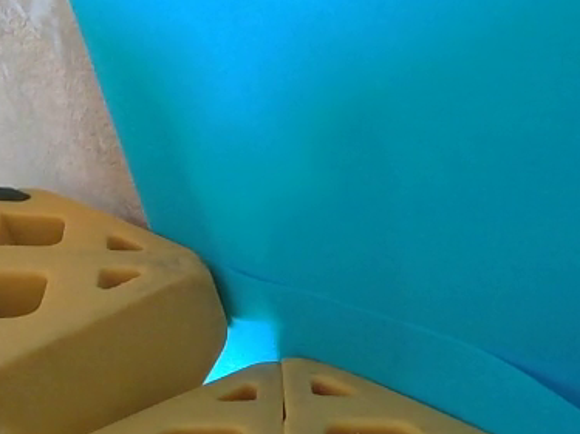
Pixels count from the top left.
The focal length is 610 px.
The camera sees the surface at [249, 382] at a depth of 84mm.
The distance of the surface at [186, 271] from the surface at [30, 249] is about 23mm.
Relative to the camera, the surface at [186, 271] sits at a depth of 89mm.
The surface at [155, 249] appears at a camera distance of 93mm.
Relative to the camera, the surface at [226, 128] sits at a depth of 74mm.
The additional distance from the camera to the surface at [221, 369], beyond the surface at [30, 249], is 22mm.
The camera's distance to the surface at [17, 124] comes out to 114mm.
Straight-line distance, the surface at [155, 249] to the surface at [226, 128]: 28mm.
